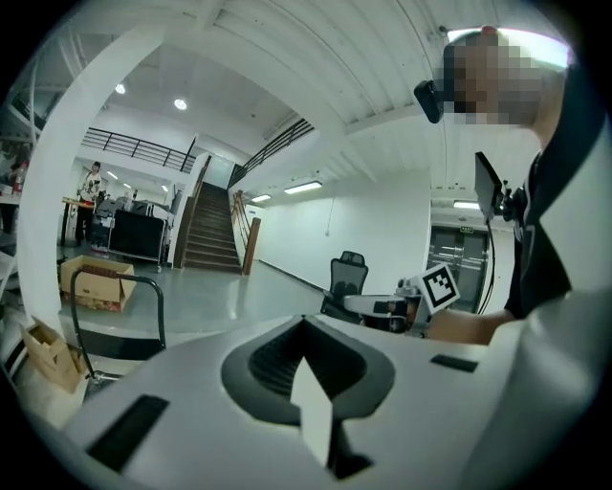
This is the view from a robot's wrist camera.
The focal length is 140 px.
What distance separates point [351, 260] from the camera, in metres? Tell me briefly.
The camera is 1.84 m from point [351, 260].
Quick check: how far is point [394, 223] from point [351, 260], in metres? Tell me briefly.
About 1.12 m.
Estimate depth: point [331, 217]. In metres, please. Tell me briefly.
3.20 m.
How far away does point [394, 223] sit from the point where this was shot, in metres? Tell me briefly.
It's 2.19 m away.
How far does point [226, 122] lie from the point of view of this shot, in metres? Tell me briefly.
About 4.52 m from the camera.
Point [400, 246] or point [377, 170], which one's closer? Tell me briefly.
The closer one is point [400, 246].
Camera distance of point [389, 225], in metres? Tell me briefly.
Its depth is about 2.24 m.
